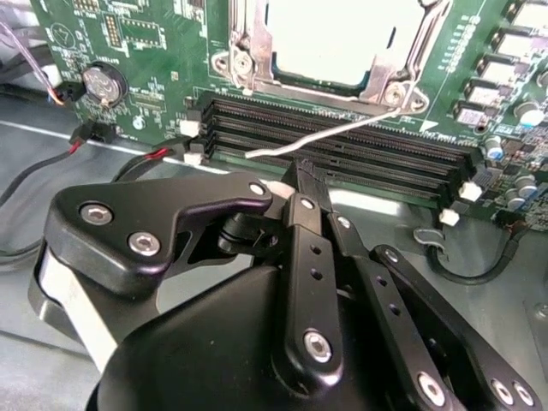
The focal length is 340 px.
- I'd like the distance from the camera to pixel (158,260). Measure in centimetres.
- That's 7.1 centimeters.
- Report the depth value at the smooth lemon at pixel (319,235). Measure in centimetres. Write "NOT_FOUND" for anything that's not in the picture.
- NOT_FOUND
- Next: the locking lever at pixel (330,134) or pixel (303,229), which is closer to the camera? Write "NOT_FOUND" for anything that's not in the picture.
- It looks like pixel (303,229) is nearer.
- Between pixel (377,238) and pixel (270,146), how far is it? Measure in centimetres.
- The distance is about 7.9 centimeters.
